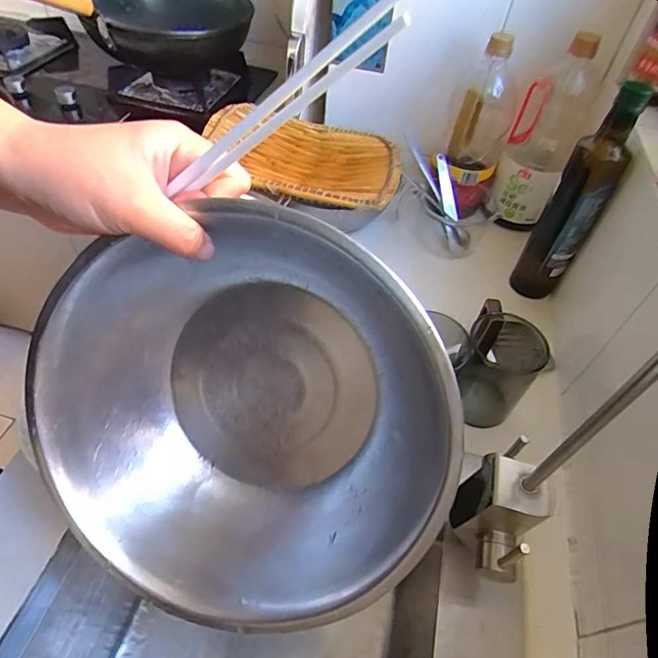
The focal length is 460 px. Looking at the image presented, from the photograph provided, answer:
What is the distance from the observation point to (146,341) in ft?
1.10

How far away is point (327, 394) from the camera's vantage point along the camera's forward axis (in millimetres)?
346

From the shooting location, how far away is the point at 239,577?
12.37 inches

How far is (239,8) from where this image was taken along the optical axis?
0.85 m

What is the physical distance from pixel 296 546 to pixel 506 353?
380mm

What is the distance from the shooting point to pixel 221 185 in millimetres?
246

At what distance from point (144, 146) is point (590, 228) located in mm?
511

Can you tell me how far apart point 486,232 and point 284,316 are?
1.467 feet

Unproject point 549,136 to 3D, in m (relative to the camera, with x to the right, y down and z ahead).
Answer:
(0.301, -0.263, 0.631)

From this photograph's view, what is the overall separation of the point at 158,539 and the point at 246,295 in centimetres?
18.3

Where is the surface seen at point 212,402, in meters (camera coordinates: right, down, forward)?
(-0.091, 0.057, 0.360)

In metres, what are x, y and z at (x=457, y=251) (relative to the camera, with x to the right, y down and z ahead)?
(0.195, -0.117, 0.700)

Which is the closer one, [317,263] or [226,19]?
[317,263]

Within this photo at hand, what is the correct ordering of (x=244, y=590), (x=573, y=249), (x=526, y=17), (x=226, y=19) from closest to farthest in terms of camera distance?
(x=244, y=590)
(x=573, y=249)
(x=526, y=17)
(x=226, y=19)

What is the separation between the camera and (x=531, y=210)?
27.31 inches

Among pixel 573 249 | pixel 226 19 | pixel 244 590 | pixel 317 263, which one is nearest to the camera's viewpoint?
pixel 317 263

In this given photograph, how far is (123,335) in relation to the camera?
1.041ft

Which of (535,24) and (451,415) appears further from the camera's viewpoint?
(535,24)

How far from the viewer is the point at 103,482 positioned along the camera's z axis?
32.4 cm

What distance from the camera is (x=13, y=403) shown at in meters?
1.29

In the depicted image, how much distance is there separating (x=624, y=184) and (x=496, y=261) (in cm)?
20.4

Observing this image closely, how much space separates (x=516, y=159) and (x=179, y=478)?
62.0cm

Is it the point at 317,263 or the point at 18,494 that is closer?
the point at 317,263
